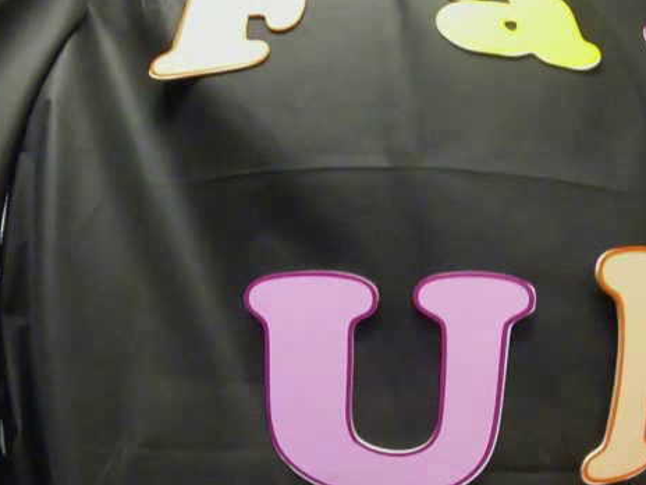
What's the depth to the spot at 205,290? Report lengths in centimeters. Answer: Somewhere near 48.4 centimeters.
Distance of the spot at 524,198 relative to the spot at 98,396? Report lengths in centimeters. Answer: Best guess: 54.0 centimeters.
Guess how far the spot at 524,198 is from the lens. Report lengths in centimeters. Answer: Roughly 45.4 centimeters from the viewpoint.
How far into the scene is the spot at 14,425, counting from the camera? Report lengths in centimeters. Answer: 38.5 centimeters, roughly.
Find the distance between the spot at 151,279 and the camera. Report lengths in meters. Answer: The camera is 0.485 meters from the spot at 151,279.
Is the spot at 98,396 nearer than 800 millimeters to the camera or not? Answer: Yes
